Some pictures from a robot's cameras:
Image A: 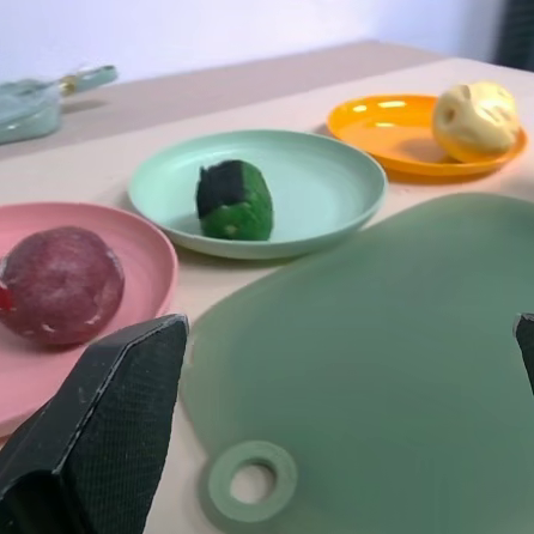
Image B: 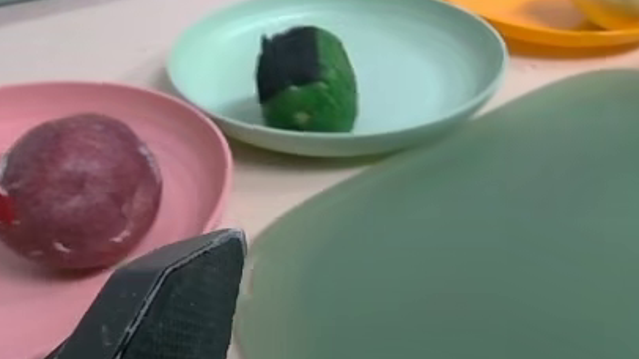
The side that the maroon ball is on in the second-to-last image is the left.
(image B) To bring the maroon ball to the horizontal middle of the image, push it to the right.
